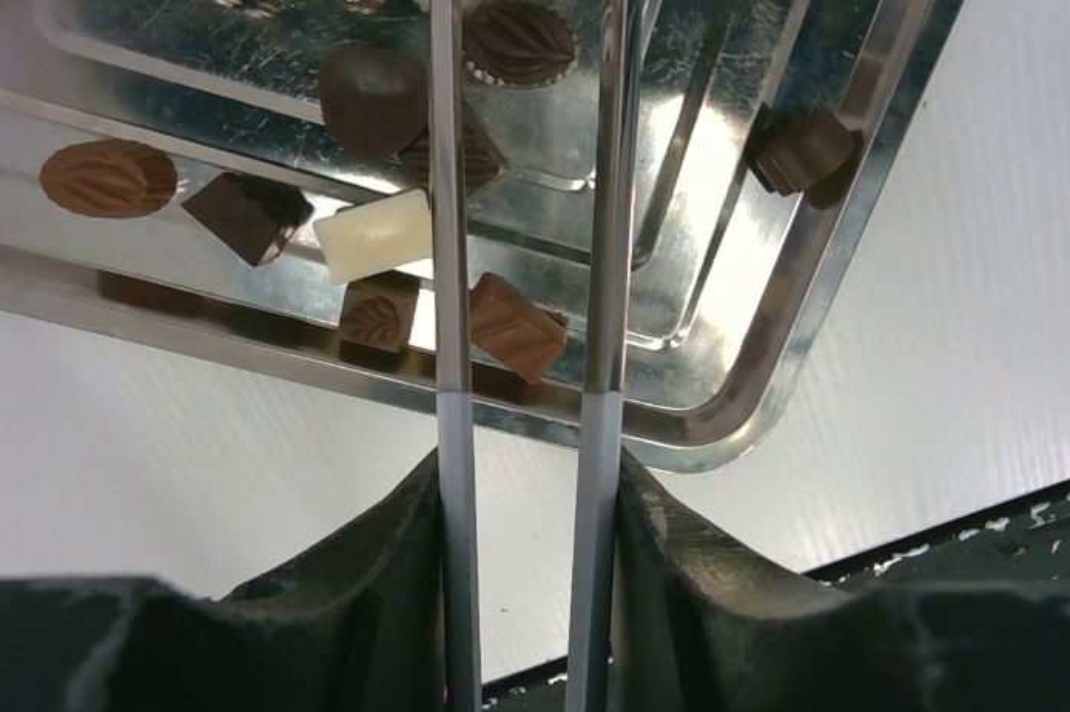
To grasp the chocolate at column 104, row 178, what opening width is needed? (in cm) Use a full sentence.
The width of the chocolate at column 104, row 178 is 2.3 cm.
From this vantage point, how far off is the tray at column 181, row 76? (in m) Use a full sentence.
Looking through the camera, the tray at column 181, row 76 is about 0.203 m away.
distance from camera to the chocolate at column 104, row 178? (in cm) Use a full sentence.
The camera is separated from the chocolate at column 104, row 178 by 19.7 cm.
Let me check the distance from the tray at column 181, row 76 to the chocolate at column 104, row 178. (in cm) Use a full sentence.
The tray at column 181, row 76 and the chocolate at column 104, row 178 are 3.9 cm apart.
